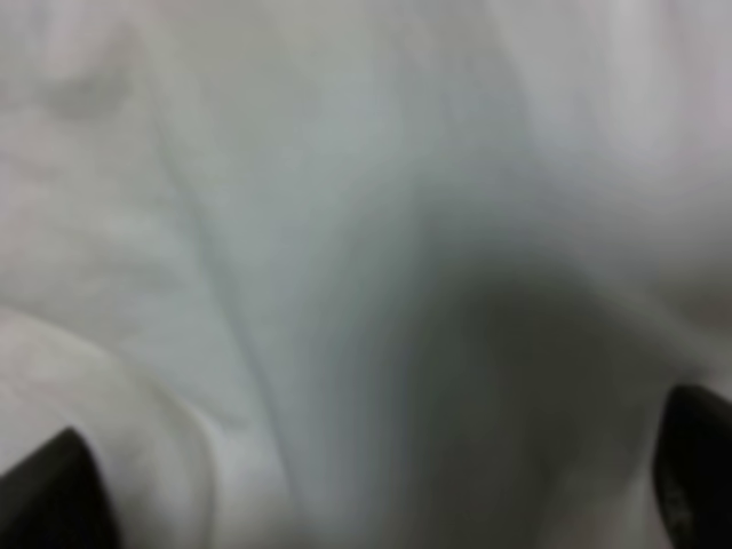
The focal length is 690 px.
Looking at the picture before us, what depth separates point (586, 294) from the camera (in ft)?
0.40

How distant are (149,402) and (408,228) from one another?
0.05 metres

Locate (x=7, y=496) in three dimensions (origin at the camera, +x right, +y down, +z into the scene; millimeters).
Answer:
(-44, 26, 84)

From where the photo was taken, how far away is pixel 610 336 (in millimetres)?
122

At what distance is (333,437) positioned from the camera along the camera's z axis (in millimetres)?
118

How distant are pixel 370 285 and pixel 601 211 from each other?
42 mm

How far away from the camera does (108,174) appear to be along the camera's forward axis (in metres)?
0.12

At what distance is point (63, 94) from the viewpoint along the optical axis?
0.376 ft

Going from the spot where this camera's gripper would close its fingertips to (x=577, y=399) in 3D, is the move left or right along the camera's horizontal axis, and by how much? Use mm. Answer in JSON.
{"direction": "right", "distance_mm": 32}

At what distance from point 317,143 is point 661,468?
7.3 centimetres

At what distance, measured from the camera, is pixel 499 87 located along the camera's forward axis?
0.12 m

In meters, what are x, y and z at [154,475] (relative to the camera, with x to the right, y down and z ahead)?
(-0.033, 0.030, 0.105)

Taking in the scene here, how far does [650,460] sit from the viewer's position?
106mm

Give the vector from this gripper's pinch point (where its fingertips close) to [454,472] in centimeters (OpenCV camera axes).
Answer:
(1.1, 0.4, -0.2)

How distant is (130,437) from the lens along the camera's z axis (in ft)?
0.36

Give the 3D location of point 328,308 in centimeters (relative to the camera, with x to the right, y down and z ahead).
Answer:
(-0.8, 0.5, 11.8)

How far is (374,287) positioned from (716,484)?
5.8 cm

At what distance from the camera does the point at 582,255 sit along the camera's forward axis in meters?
0.12

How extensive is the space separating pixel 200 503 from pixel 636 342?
7.8 centimetres

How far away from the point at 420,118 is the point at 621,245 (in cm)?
4.1

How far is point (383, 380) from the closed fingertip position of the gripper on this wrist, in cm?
1.4
